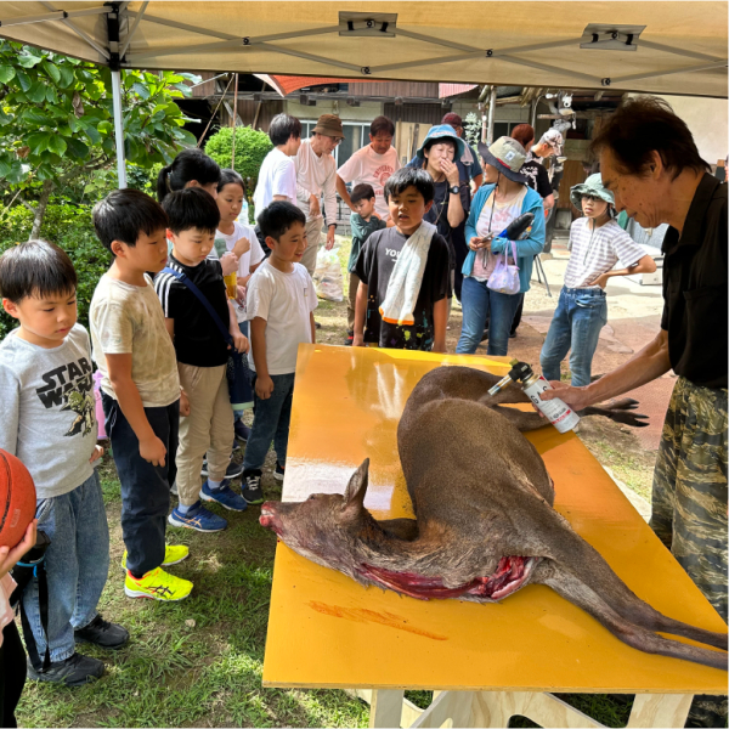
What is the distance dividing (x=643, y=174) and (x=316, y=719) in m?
2.44

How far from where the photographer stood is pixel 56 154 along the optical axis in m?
3.68

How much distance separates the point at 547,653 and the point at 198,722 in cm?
151

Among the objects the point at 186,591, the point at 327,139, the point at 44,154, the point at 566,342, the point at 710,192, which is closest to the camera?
the point at 710,192

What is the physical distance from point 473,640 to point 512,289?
3430 millimetres

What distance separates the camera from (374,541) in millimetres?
1808

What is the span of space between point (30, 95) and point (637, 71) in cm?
400

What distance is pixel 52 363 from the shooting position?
2150 millimetres

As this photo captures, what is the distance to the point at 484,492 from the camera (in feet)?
6.37

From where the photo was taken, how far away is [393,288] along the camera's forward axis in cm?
393

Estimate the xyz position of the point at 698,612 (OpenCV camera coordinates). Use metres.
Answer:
(0.94, 0.70, 1.67)

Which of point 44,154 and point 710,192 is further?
point 44,154

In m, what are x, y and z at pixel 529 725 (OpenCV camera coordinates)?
(0.69, 1.50, 2.48)

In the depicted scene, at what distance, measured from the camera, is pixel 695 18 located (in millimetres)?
3250

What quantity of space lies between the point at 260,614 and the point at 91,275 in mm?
3412

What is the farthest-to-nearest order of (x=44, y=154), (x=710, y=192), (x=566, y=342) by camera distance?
(x=566, y=342) > (x=44, y=154) > (x=710, y=192)

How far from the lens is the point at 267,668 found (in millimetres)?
1438

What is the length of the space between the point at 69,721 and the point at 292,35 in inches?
150

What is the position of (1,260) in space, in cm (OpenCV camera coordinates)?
(-125, -36, 205)

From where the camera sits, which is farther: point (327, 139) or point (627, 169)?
point (327, 139)

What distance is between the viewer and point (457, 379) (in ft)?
9.76

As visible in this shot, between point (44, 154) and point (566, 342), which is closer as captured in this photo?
point (44, 154)

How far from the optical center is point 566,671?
147 centimetres
